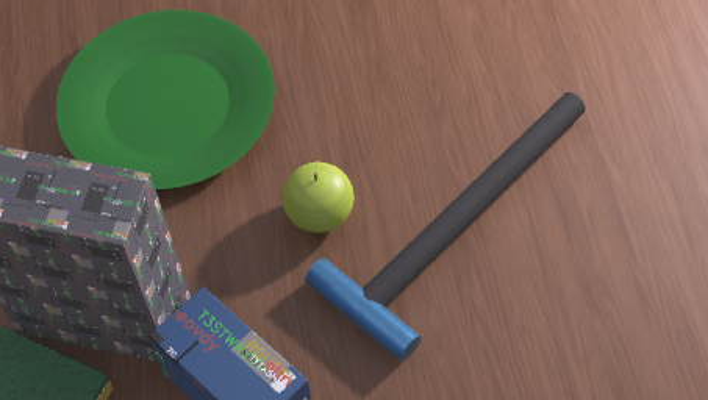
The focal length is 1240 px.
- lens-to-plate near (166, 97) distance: 1.187 m
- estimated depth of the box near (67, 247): 0.892 m
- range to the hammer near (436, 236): 1.073 m
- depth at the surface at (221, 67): 1.201 m
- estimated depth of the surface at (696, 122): 1.154 m
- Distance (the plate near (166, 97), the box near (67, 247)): 0.324 m
